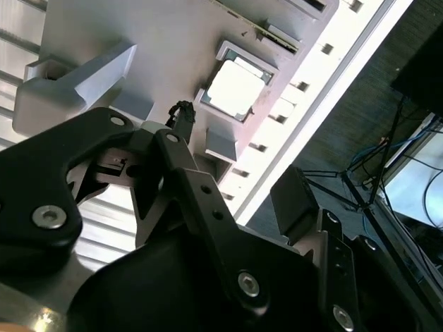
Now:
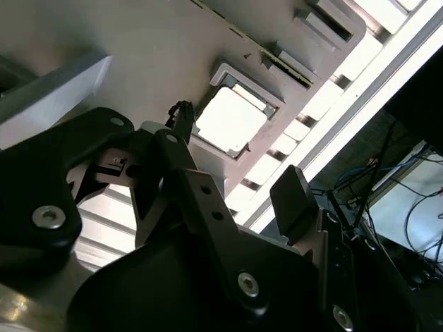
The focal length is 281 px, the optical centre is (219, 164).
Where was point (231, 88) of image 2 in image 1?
[233, 61]
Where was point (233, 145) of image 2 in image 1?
[239, 110]
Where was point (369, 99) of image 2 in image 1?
[351, 61]
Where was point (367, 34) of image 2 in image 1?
[340, 5]
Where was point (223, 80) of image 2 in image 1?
[226, 55]
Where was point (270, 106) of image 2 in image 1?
[266, 73]
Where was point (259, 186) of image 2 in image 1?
[266, 147]
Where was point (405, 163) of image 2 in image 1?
[416, 136]
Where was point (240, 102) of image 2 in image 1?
[242, 72]
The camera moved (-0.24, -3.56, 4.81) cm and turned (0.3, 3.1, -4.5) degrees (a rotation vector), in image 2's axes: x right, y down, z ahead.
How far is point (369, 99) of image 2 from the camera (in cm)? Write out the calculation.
In image 1: (351, 61)
Lens distortion: small
With the camera's turn undone = (351, 61) rotated by (-0.3, -3.1, 4.5) degrees = (340, 75)
Disparity in x = 340 - 369 = -29 px
Pixels from centre = 340 - 219 = 121 px
Depth = (focal length * move right - pixels from centre * move ahead) / disparity = (281 * (-0.24) - 121 * 4.81) / (-29) = (-67.44 - 582.01) / (-29) = -649.45 / (-29) = 22.4 cm
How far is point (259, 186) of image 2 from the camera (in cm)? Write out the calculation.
In image 1: (266, 147)
Lens distortion: small
With the camera's turn undone = (266, 147) rotated by (-0.3, -3.1, 4.5) degrees = (252, 152)
Disparity in y = 152 - 186 = -34 px
Pixels from centre = 152 - 164 = -12 px
Depth = (focal length * move down - pixels from centre * move ahead) / disparity = (281 * (-3.56) - (-12) * 4.81) / (-34) = (-1000.36 - (-57.72)) / (-34) = -942.64 / (-34) = 27.7 cm
